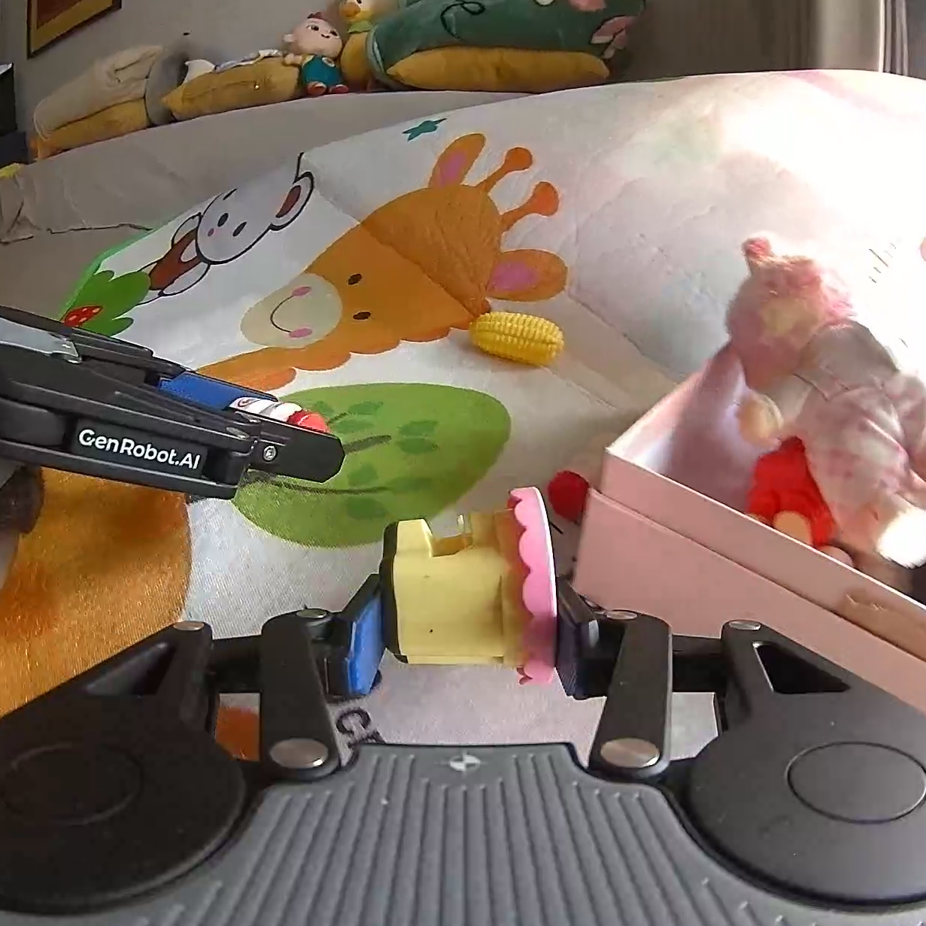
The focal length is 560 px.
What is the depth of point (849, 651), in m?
0.139
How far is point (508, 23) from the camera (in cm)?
79.0
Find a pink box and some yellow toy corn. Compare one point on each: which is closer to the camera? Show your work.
Pink box: at (663, 547), depth: about 17.7 cm
Yellow toy corn: at (517, 336), depth: about 36.3 cm
Comparison: 17.7 < 36.3
Answer: pink box
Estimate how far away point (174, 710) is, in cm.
6.0
